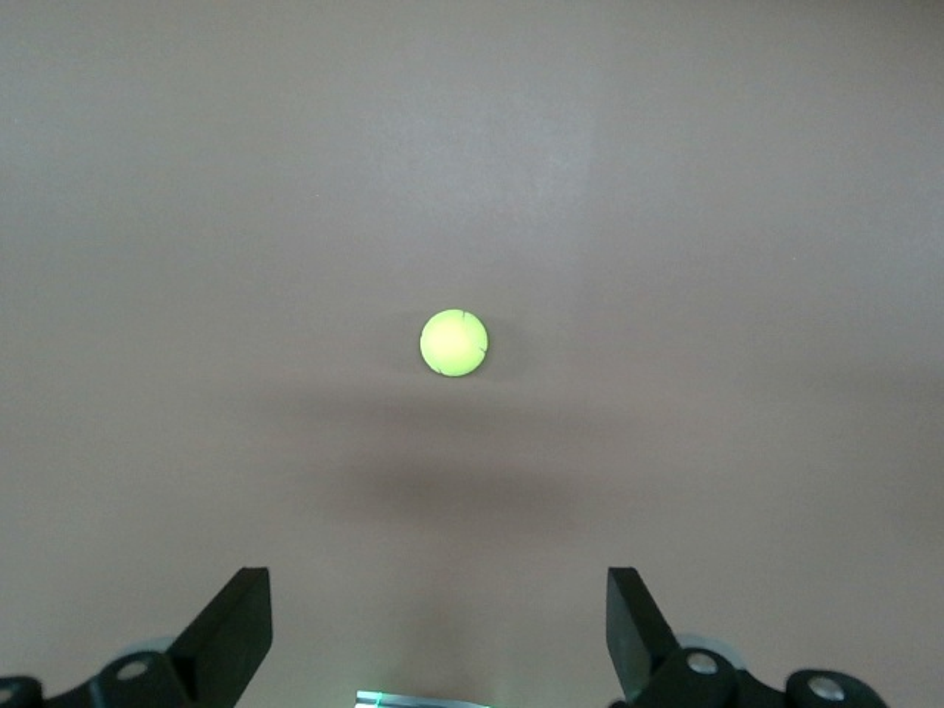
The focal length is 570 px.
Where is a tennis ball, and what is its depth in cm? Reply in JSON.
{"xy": [453, 339], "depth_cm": 56.3}
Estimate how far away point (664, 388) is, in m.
0.605
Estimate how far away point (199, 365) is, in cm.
60.5
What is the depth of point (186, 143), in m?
0.568
